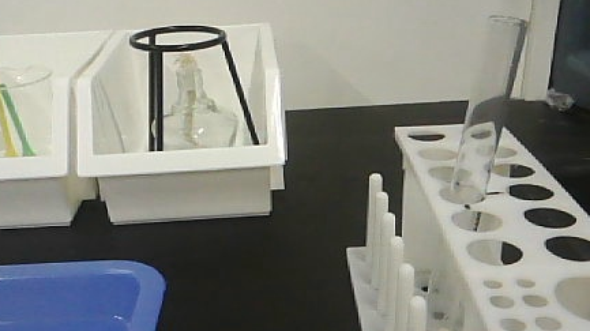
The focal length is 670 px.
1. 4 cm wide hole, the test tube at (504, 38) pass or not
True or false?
true
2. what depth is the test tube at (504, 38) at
278 mm or so.
